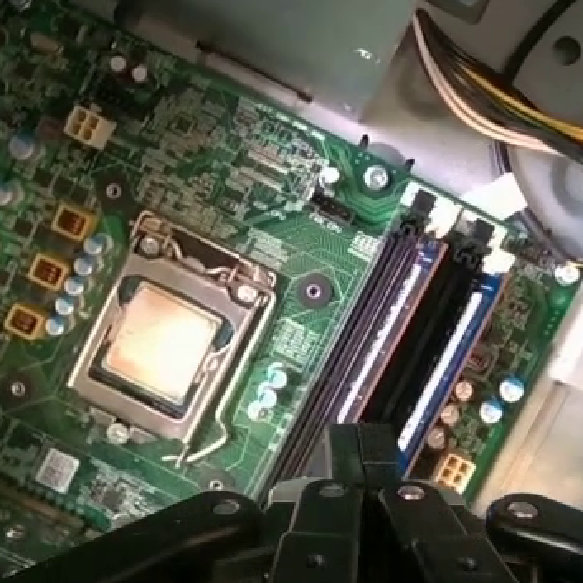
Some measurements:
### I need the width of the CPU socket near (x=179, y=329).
Just about 5.1 cm.

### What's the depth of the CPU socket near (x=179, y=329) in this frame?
Looks like 21.7 cm.

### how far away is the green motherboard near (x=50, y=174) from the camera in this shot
Close to 21.8 cm.

